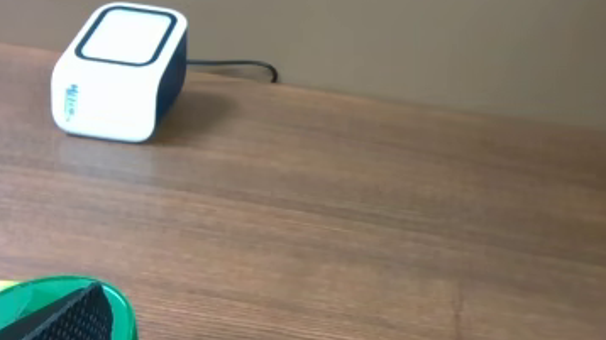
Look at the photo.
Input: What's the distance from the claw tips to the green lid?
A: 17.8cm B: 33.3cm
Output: A
